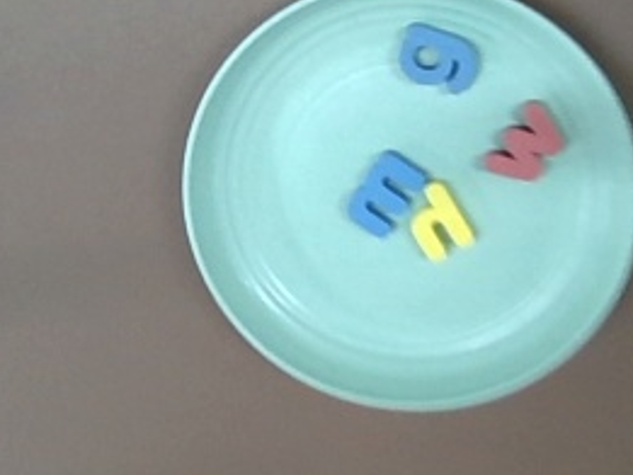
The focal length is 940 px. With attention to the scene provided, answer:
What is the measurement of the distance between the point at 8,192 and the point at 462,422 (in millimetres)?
252

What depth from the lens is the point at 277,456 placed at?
496 millimetres

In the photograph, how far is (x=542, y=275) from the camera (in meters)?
0.425

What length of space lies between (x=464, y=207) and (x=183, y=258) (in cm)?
14.0

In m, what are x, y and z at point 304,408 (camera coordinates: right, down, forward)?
(-0.006, 0.087, 0.483)

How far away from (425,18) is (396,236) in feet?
0.334

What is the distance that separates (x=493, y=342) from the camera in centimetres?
43.7

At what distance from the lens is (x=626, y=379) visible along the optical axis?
44.7cm

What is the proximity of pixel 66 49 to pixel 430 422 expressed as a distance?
0.252m

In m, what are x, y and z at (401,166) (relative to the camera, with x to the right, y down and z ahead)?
(0.038, -0.032, 0.419)

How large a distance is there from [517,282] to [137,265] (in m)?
0.185

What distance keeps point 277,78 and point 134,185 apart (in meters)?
0.093

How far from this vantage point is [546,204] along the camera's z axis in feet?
1.364

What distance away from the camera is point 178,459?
1.663ft

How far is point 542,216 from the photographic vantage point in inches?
16.47

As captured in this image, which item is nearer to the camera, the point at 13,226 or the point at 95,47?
the point at 95,47

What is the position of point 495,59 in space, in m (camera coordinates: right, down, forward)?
(0.077, -0.076, 0.396)

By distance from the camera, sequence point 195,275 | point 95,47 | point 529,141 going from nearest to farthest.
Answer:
point 529,141 < point 95,47 < point 195,275

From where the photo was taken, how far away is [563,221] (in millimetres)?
416

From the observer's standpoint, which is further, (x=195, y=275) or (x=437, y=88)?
(x=195, y=275)

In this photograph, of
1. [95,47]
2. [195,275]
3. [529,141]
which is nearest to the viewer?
[529,141]

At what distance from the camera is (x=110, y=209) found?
1.510 feet

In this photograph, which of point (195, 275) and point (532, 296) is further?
point (195, 275)
